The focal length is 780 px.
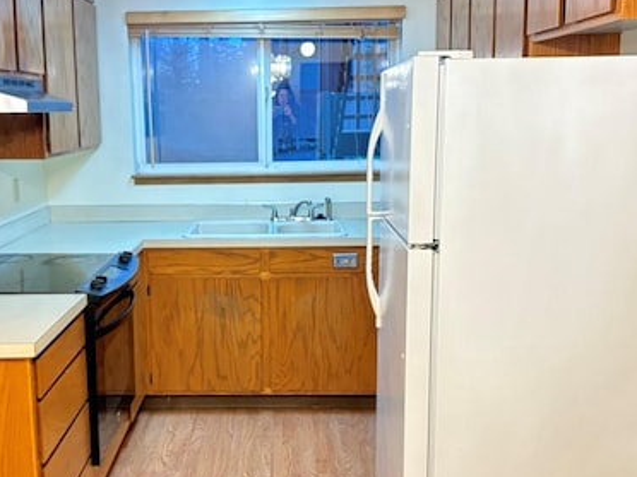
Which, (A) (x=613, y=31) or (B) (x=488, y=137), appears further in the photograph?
(A) (x=613, y=31)

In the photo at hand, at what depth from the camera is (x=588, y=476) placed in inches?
83.1

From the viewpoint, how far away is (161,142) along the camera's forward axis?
4317 millimetres

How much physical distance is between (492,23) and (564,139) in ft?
4.31

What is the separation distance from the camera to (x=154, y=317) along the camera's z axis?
12.1 feet

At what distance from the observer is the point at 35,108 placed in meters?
2.66

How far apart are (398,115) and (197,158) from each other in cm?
232

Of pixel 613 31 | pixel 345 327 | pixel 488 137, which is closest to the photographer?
pixel 488 137

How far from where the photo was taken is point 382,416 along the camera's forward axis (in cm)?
260

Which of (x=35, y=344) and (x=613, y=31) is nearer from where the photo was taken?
(x=35, y=344)

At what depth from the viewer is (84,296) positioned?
99.5 inches

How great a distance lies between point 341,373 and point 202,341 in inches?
27.3

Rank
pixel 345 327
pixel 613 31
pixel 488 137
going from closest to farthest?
pixel 488 137, pixel 613 31, pixel 345 327

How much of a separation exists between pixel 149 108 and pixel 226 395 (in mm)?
1638

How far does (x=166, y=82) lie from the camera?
4.26 m

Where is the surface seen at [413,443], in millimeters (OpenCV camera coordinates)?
(254, 557, 2130)

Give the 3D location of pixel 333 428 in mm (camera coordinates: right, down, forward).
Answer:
(65, 898, 3679)

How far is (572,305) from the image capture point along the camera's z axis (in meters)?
2.04

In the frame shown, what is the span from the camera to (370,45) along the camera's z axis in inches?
168

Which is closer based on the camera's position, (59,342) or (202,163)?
(59,342)

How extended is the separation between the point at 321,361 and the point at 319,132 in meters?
1.31

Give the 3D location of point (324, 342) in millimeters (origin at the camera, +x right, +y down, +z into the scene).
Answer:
(25, 505, 3767)

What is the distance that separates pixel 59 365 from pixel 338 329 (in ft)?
5.68
